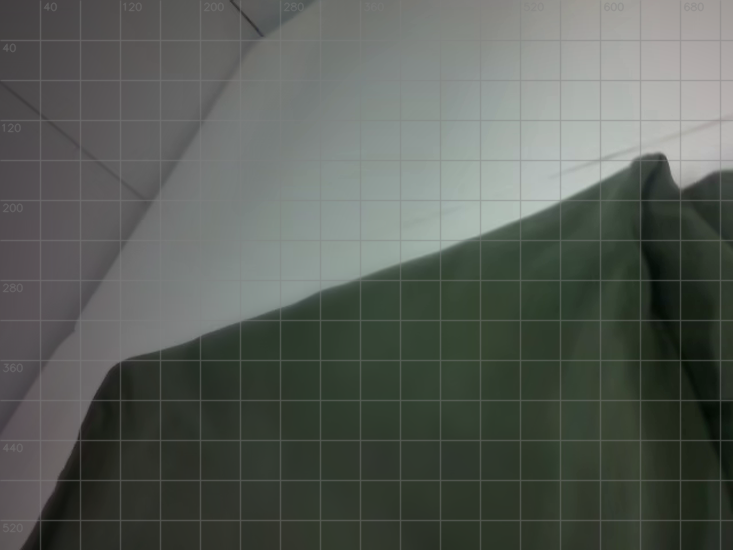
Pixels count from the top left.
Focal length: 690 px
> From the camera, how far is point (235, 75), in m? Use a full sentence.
The camera depth at point (235, 75) is 1.143 metres.
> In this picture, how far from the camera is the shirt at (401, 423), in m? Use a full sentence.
The z-distance from the camera to the shirt at (401, 423) is 0.352 metres.
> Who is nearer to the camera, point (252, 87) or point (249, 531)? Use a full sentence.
The nearer to the camera, of point (252, 87) and point (249, 531), is point (249, 531).
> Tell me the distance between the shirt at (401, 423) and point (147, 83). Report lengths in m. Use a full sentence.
The direct distance between the shirt at (401, 423) and point (147, 83) works out to 0.853 metres.
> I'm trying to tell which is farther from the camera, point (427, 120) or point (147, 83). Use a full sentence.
Of point (427, 120) and point (147, 83), the more distant from the viewpoint is point (147, 83).
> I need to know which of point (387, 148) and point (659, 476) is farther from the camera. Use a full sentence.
Out of point (387, 148) and point (659, 476), the one further from the camera is point (387, 148).
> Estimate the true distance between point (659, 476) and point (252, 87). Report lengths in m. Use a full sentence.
The straight-line distance between point (659, 476) and point (252, 87) is 0.899 metres.
